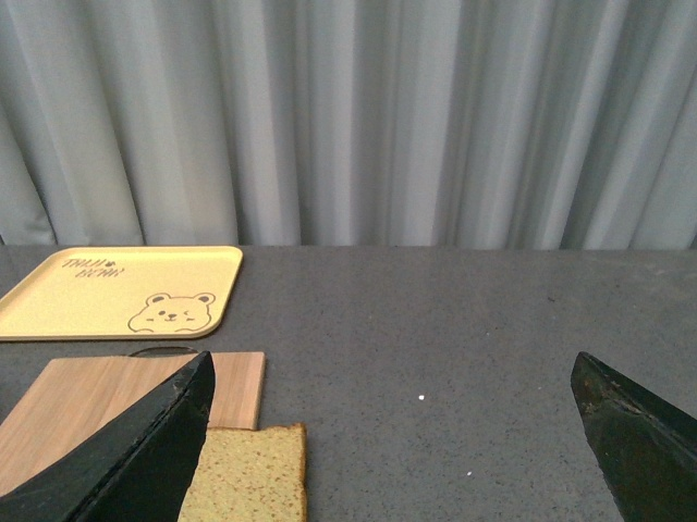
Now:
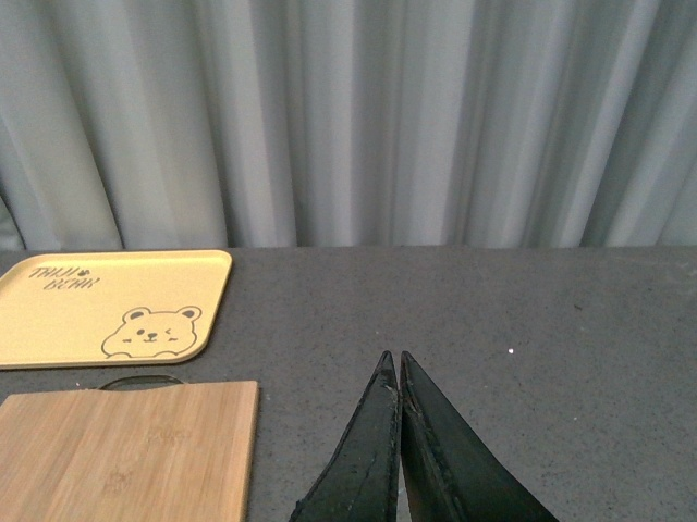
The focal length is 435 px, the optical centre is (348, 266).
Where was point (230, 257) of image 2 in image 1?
[240, 252]
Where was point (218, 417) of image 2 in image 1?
[230, 379]
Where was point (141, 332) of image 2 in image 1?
[162, 313]
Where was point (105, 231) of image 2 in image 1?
[129, 227]
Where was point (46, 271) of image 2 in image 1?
[77, 262]
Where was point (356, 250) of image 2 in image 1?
[355, 249]
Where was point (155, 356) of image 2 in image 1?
[175, 332]
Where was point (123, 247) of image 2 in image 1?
[144, 242]
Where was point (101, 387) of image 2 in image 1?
[130, 355]
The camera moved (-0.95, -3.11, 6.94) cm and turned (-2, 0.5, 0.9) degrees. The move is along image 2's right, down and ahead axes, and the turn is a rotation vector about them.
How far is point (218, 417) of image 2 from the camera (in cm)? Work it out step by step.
Match in image 1: (230, 379)
Lens distortion: small
Without the rotation = (230, 379) rotated by (2, -0.5, -0.9) degrees = (229, 365)
Disparity in y = 365 - 417 = -52 px
Pixels from centre = 365 - 266 = 99 px
Depth = (focal length * move down - pixels from centre * move ahead) / disparity = (435 * (-3.11) - 99 * 6.94) / (-52) = (-1352.85 - 687.06) / (-52) = -2039.91 / (-52) = 39.2 cm
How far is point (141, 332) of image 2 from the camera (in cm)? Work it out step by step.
Match in image 1: (162, 313)
Lens distortion: small
Without the rotation = (162, 313) rotated by (2, -0.5, -0.9) degrees = (159, 301)
Disparity in y = 301 - 332 = -31 px
Pixels from centre = 301 - 266 = 35 px
Depth = (focal length * move down - pixels from centre * move ahead) / disparity = (435 * (-3.11) - 35 * 6.94) / (-31) = (-1352.85 - 242.9) / (-31) = -1595.75 / (-31) = 51.5 cm
